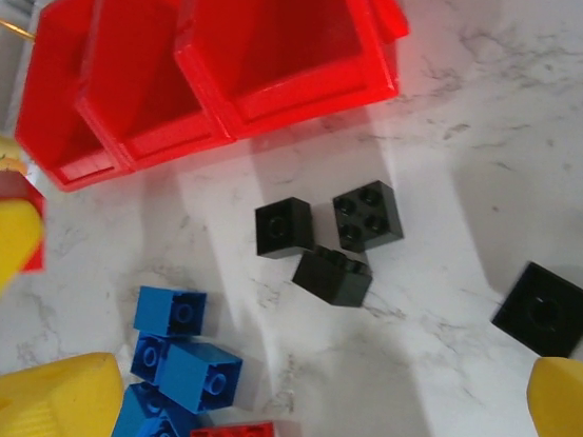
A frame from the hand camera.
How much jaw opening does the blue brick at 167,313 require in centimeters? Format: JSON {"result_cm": 3.0}
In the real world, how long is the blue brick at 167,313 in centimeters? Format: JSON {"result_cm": 4.7}
